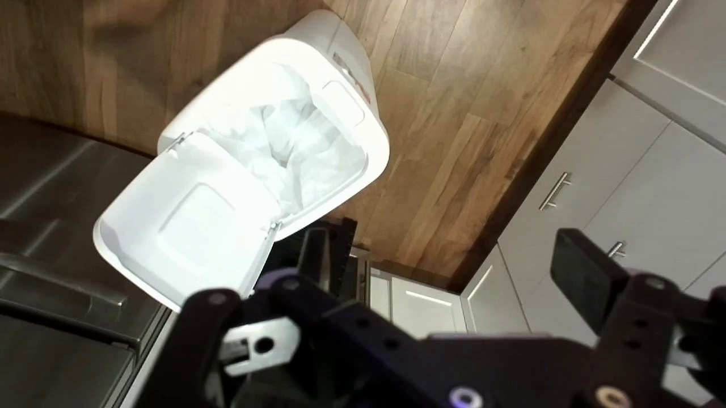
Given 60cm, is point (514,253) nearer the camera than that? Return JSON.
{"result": false}

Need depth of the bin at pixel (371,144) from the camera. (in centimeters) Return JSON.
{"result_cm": 73.5}

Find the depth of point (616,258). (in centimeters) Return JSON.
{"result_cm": 90.7}

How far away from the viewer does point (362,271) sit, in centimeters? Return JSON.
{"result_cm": 155.1}

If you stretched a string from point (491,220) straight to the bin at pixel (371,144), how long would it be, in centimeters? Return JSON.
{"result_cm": 89.6}

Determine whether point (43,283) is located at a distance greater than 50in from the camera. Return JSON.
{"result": false}

